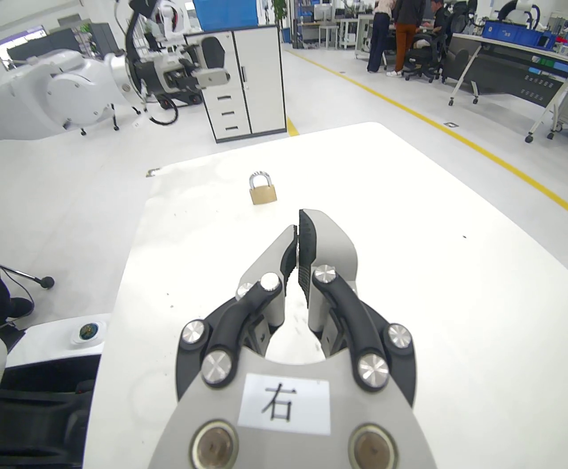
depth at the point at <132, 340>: 25cm
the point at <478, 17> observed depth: 282cm
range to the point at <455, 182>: 37cm
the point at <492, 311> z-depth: 22cm
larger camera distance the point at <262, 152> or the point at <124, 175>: the point at <124, 175>
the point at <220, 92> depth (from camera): 189cm
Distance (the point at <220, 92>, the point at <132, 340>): 218cm
